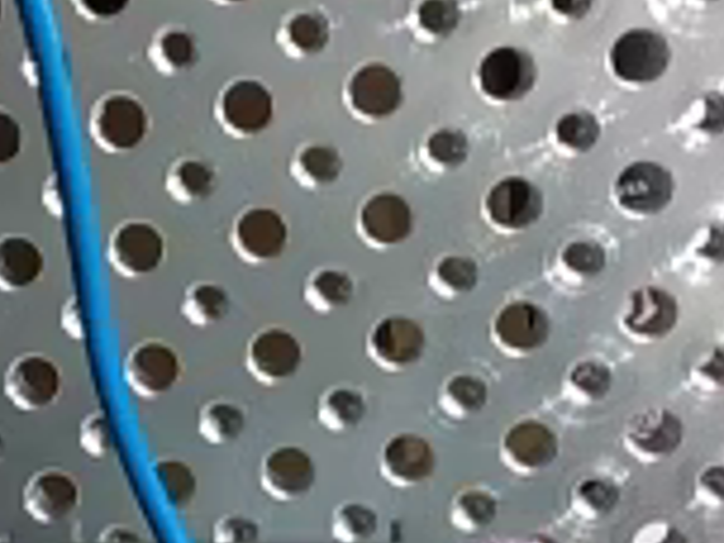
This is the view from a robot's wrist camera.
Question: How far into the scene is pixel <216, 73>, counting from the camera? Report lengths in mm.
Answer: 218

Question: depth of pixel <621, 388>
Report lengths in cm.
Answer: 22.8

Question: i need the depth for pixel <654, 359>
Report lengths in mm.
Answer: 227

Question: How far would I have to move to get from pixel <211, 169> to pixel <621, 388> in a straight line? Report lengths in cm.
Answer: 7.2

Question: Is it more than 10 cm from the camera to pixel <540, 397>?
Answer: Yes.

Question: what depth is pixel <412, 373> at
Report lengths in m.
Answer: 0.227

